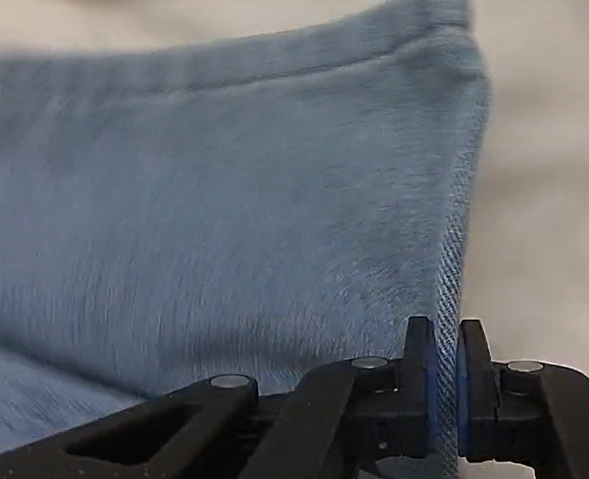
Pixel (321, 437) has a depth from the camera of 8 centimeters.
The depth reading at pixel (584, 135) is 21 centimeters.
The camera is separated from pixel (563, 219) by 21 centimeters.
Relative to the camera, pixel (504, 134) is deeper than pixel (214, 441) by 13 centimeters.
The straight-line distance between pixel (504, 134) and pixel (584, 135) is 3 centimeters.
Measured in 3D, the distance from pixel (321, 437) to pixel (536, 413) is 3 centimeters.
